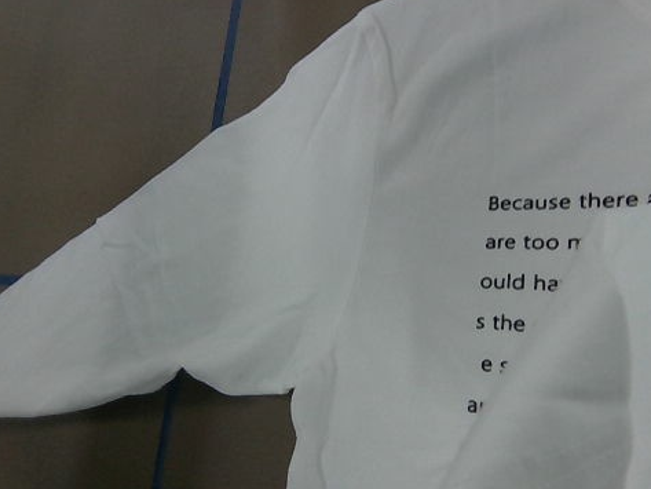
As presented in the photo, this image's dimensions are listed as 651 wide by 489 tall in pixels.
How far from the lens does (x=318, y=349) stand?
0.40 meters

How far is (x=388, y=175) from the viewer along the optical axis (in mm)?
402

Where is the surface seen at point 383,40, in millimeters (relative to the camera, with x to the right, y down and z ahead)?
(39, -139, 428)

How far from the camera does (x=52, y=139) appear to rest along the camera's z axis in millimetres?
610

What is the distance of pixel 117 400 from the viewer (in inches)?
19.22

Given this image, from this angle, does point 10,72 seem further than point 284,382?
Yes

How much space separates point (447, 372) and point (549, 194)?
0.371 ft

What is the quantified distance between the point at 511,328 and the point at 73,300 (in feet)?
1.20

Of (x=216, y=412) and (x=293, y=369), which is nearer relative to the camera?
(x=293, y=369)

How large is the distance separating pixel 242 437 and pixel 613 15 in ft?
1.12

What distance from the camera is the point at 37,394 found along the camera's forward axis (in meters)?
0.52

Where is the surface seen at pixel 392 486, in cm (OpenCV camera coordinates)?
(3.7, 13.4, 35.4)

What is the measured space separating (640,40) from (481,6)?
0.335ft

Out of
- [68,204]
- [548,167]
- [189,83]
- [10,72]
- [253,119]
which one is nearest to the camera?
[548,167]

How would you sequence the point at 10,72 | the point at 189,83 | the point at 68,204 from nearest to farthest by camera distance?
1. the point at 189,83
2. the point at 68,204
3. the point at 10,72

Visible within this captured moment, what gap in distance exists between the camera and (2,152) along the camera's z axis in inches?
25.66

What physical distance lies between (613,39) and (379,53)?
0.15 metres

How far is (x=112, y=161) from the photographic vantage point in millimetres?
555

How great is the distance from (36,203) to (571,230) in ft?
1.57

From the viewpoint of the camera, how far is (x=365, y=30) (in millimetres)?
438

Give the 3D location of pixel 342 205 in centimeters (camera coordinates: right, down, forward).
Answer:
(1.1, -2.5, 41.6)

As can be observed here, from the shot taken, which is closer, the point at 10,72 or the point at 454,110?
the point at 454,110

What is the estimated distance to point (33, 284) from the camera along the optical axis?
57.1cm
